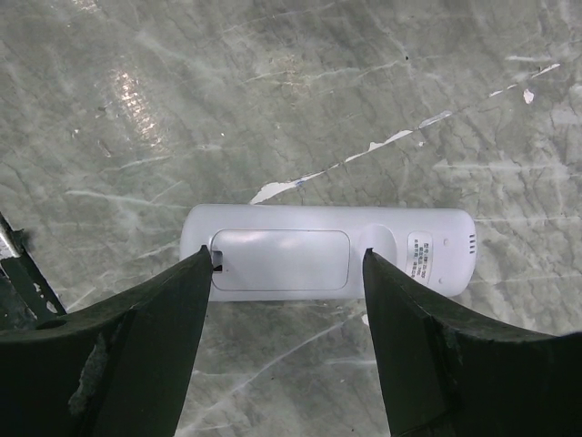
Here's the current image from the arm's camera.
Which is closest to the camera between point (389, 253) and point (567, 339)?
=> point (567, 339)
Identify whichever of point (383, 336) and point (85, 54) lies farther from the camera.
=> point (85, 54)
Which one is closer up, point (371, 259) or point (313, 265)?
=> point (371, 259)
From this vantage point, how far off is point (265, 315) (cm)?
=> 18.6 centimetres
